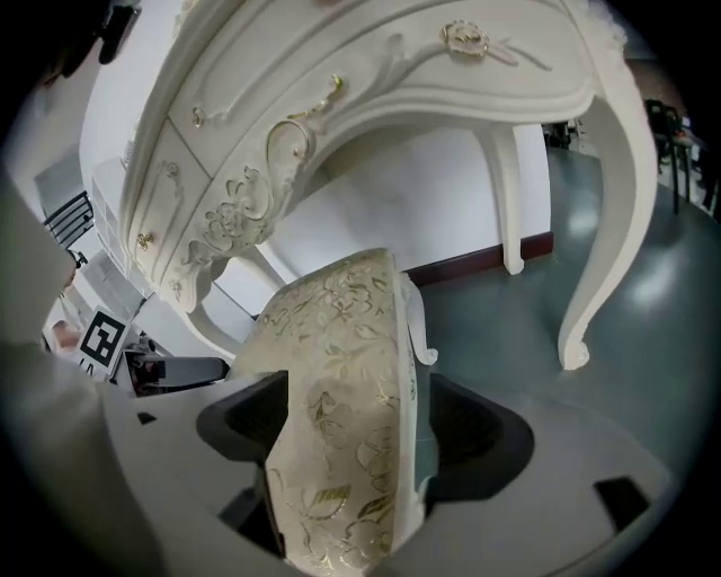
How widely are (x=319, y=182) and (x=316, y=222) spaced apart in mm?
151

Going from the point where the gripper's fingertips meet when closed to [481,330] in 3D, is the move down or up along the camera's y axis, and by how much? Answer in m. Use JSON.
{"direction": "down", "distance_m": 0.088}

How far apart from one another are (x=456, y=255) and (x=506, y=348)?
1.203ft

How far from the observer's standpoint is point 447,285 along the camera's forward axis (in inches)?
25.75

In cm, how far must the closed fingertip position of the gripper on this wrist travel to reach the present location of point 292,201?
15.6

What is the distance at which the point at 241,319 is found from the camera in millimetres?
1119

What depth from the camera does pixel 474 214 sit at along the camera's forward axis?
460mm

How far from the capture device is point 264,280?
0.767 meters

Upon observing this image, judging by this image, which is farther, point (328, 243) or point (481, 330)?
point (328, 243)

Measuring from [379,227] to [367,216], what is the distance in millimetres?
53

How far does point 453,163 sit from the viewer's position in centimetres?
37.6

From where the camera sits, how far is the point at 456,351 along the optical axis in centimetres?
50.1

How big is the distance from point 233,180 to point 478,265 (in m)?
0.740

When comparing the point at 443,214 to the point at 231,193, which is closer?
the point at 231,193

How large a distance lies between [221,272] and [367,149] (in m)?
0.606

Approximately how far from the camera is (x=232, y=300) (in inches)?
42.32

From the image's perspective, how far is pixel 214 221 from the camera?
0.498 ft

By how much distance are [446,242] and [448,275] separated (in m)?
0.150

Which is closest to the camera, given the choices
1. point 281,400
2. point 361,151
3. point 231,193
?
point 281,400

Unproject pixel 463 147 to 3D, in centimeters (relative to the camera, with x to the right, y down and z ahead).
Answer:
(28.5, -38.6, 33.7)

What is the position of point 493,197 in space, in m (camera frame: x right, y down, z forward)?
(0.418, -0.283, 0.406)

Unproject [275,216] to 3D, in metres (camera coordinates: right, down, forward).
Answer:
(-0.084, -0.073, 0.154)

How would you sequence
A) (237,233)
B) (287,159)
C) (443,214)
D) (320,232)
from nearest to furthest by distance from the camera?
(287,159)
(237,233)
(443,214)
(320,232)

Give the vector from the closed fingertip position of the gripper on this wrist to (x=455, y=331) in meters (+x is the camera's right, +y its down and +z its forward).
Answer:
(0.349, 0.099, 0.437)

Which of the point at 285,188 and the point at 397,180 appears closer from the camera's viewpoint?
the point at 285,188

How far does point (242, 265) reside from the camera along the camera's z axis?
0.745 m

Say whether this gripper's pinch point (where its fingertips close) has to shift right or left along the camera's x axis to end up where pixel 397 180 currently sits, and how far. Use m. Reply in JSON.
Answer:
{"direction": "right", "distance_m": 0.120}
